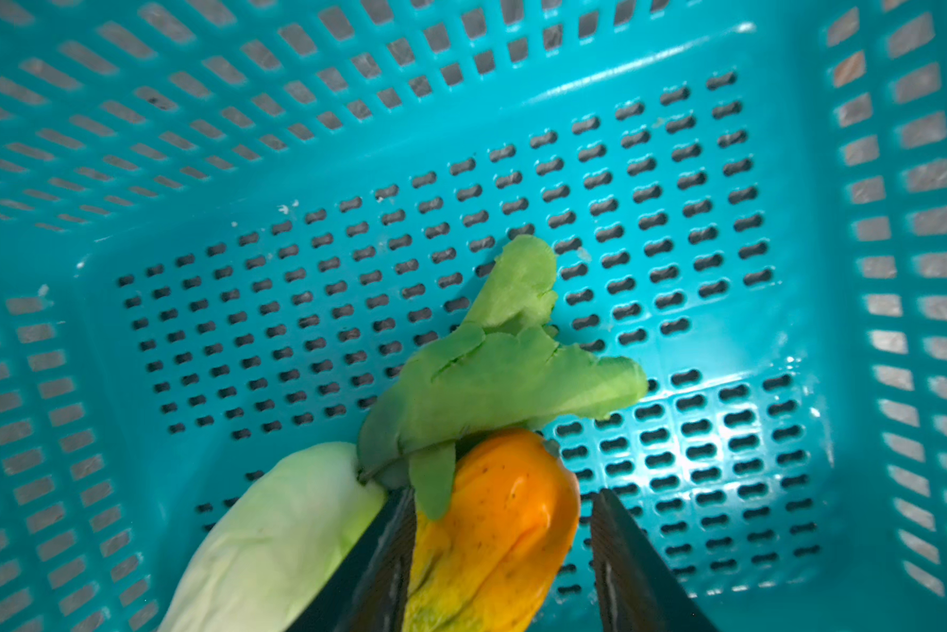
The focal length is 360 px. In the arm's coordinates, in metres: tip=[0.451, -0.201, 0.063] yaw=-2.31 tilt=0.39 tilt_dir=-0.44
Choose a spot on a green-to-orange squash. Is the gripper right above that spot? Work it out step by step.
Green-to-orange squash: at (489, 555)
Spot straight below the gripper: (499, 506)
Gap right in the image: about -0.003 m
Gap up in the image: about -0.011 m
Image right, in the arm's axes = (cos(yaw), sin(yaw)) = (cos(-2.31), sin(-2.31)) = (-0.674, -0.739)
Image up, in the arm's axes = (-sin(yaw), cos(yaw)) = (0.739, -0.674)
Move = gap right * image right + gap up * image up = -0.003 * (-0.674, -0.739) + (-0.011) * (0.739, -0.674) = (-0.006, 0.010) m
Target = tip + move = (0.451, -0.201) + (-0.006, 0.010) = (0.445, -0.191) m
Distance to move = sqrt((-0.006)^2 + 0.010^2) = 0.012 m
Lined up (within 0.02 m)? 0.012 < 0.02, so yes
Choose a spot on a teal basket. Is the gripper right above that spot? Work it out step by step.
Teal basket: at (265, 176)
Spot straight below the gripper: (499, 506)
Gap right in the image: about -0.095 m
Gap up in the image: about 0.094 m
Image right, in the arm's axes = (cos(yaw), sin(yaw)) = (cos(-2.31), sin(-2.31)) = (-0.674, -0.739)
Image up, in the arm's axes = (-sin(yaw), cos(yaw)) = (0.739, -0.674)
Move = gap right * image right + gap up * image up = -0.095 * (-0.674, -0.739) + 0.094 * (0.739, -0.674) = (0.133, 0.007) m
Target = tip + move = (0.451, -0.201) + (0.133, 0.007) = (0.584, -0.194) m
Distance to move = sqrt(0.133^2 + 0.007^2) = 0.133 m
Lined up (within 0.02 m)? 0.133 >= 0.02, so no
